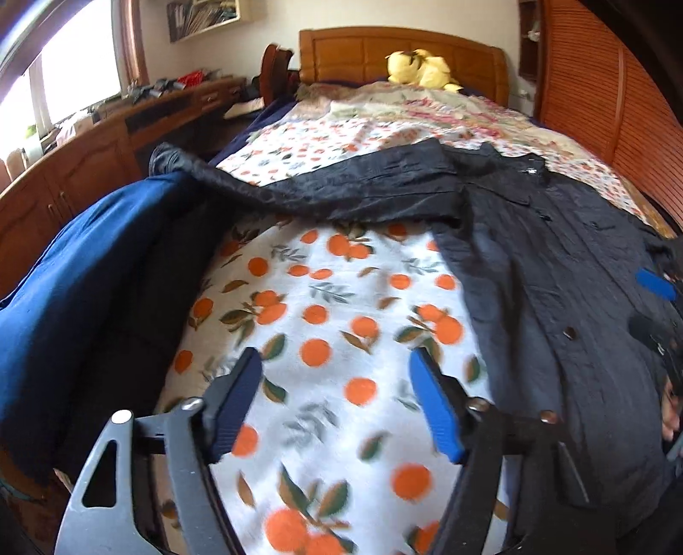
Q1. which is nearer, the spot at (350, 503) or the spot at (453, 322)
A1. spot at (350, 503)

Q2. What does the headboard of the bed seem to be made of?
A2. Brown wood

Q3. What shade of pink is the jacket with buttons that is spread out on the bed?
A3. The jacket is not pink; it is a dark grey or black.

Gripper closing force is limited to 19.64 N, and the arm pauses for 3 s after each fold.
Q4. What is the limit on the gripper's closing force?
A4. 19.64 N

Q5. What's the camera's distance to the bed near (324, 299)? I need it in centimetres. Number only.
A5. 20.0

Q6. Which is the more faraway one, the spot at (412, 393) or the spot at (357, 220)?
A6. spot at (357, 220)

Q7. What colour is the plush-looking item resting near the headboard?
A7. It is yellow.

